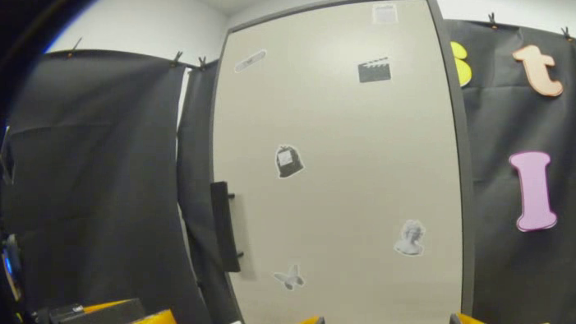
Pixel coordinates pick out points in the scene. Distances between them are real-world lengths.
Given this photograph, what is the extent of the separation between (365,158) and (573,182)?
68.2 cm

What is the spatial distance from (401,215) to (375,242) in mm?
37

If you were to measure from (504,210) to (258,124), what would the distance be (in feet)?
2.105

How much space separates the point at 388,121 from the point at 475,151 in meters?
0.533

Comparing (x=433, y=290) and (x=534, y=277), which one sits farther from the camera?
(x=534, y=277)

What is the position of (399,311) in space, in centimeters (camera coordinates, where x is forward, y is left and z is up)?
(19.5, -9.8, -16.0)

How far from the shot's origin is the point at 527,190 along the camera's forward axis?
0.472 metres

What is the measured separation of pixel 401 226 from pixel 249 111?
8.78 inches

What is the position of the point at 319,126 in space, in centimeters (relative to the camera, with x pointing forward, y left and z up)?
(26.1, -2.9, 4.0)

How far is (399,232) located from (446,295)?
85mm

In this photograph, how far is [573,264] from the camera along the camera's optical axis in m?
0.333

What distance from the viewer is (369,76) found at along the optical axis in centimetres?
24.4

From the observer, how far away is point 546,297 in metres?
0.356

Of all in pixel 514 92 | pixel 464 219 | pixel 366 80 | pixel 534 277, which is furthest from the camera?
pixel 514 92

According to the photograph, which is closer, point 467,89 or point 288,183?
point 288,183

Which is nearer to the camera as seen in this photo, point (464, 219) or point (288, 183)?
point (464, 219)

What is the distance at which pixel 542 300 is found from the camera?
1.183ft

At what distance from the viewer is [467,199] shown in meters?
0.185

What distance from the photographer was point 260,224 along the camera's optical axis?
28.2 centimetres

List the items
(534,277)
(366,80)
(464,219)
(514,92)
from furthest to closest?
(514,92) > (534,277) > (366,80) > (464,219)

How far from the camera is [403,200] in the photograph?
21.1 cm

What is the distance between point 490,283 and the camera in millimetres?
473

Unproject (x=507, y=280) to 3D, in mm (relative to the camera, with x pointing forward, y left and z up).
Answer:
(447, -567, -344)
